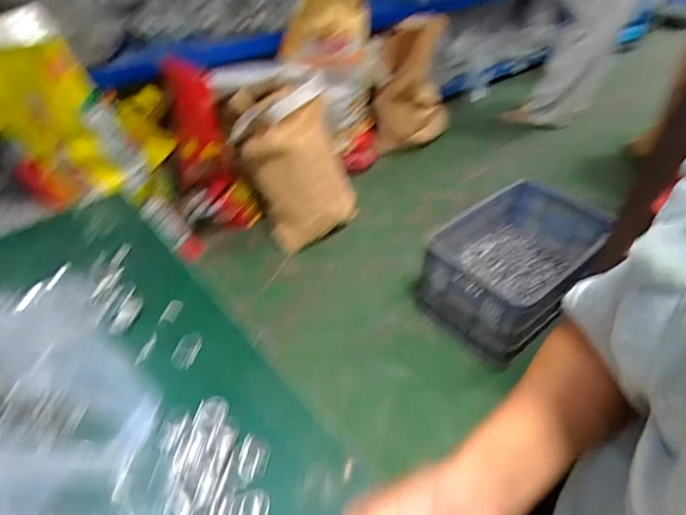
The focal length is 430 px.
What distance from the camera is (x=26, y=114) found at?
1.184 metres

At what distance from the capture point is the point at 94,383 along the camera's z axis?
350 mm

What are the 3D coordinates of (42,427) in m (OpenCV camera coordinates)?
(-0.215, 0.123, 0.326)

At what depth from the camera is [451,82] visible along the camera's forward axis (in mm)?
2582

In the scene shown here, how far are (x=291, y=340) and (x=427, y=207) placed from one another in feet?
3.068

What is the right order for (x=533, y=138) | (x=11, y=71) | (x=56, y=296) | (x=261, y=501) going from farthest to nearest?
(x=533, y=138), (x=11, y=71), (x=56, y=296), (x=261, y=501)

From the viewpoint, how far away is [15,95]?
1.142m

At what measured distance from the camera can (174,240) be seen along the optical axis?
4.938 feet

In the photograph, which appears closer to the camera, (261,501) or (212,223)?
(261,501)

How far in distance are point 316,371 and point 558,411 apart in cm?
102.5

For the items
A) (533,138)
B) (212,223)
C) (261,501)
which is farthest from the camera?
(533,138)

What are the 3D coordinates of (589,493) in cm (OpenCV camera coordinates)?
(19.5, 18.6, 32.9)

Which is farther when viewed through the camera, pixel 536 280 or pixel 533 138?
pixel 533 138

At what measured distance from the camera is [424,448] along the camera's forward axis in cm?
115.2

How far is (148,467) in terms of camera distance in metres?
0.322

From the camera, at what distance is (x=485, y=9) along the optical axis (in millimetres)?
2415

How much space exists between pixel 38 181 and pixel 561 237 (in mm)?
1645

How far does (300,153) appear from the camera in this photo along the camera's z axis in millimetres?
1547

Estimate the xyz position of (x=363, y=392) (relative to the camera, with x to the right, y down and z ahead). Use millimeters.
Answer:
(63, 388, 1242)

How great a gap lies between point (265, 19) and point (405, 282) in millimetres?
1337

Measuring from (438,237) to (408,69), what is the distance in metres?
1.252

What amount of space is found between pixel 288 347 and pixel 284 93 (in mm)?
848

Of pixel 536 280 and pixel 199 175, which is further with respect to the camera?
pixel 199 175
